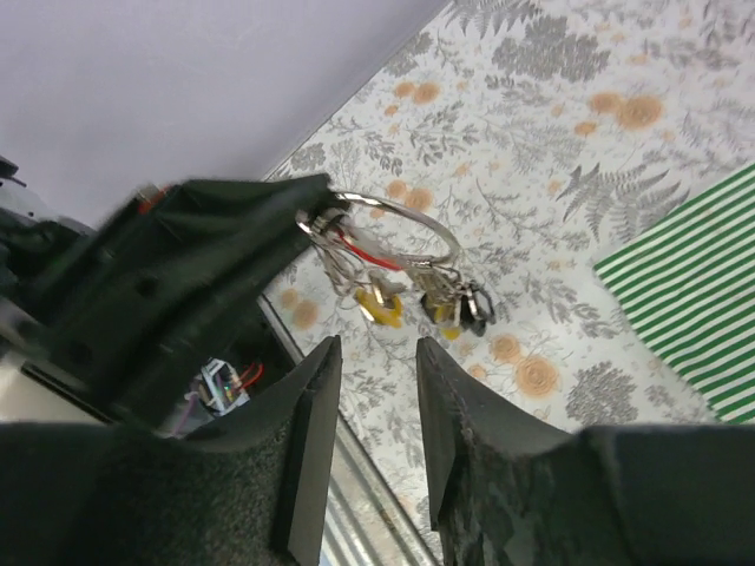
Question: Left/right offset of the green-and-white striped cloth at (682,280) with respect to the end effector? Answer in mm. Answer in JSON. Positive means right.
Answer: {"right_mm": 264}

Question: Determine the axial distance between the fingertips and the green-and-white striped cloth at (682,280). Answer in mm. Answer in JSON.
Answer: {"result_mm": 183}

